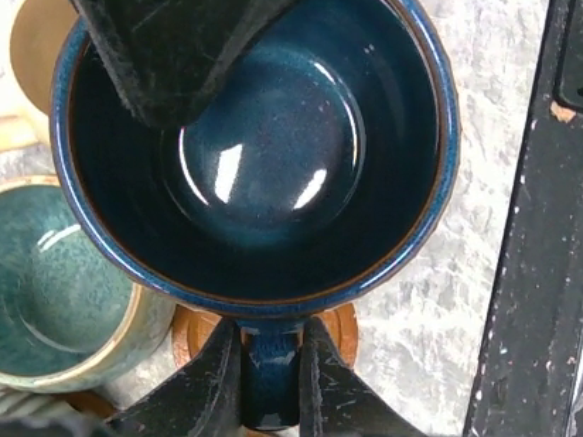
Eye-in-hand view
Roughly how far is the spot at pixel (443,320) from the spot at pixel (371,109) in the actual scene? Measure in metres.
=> approximately 0.236 metres
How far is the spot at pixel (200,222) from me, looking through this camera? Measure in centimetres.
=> approximately 14.4 centimetres
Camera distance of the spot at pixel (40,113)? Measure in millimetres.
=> approximately 251 millimetres
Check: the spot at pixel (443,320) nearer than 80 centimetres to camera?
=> yes
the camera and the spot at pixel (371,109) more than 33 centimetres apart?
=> no
